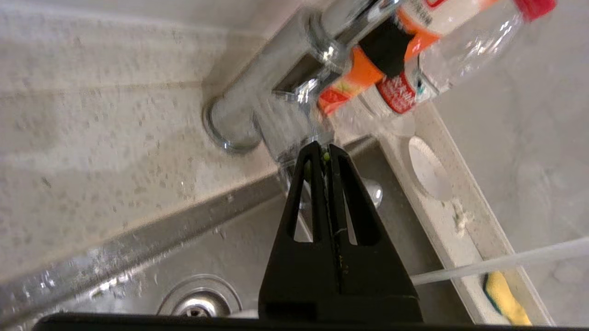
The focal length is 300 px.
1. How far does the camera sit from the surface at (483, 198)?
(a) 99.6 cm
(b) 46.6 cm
b
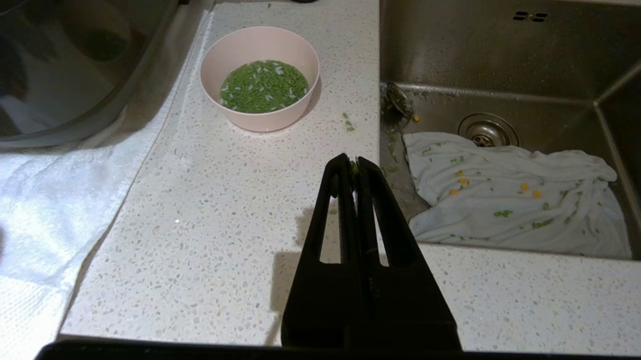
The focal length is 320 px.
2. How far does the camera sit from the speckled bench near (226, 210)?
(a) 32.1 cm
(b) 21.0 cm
a
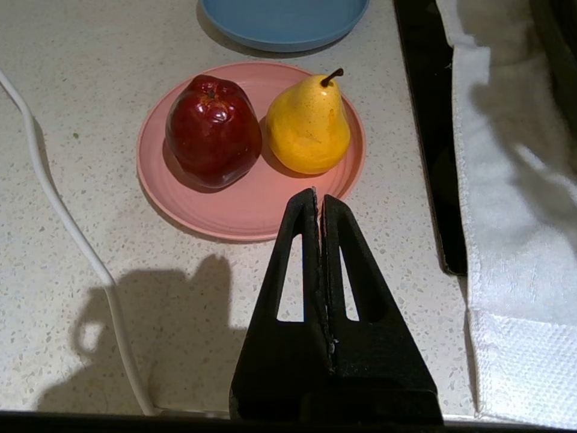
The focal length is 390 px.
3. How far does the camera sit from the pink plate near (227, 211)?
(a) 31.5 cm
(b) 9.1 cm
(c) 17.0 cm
a
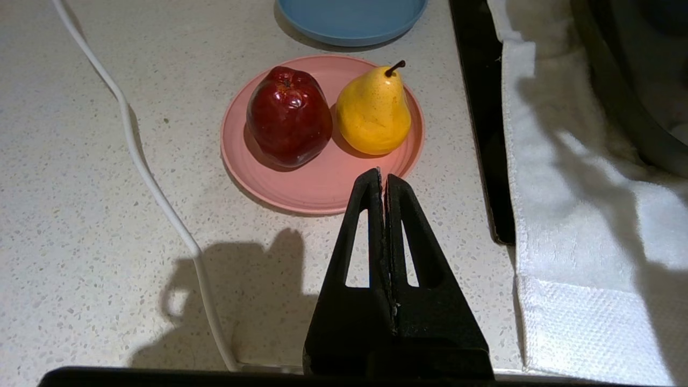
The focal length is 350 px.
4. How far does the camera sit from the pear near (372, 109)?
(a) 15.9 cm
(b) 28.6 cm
b
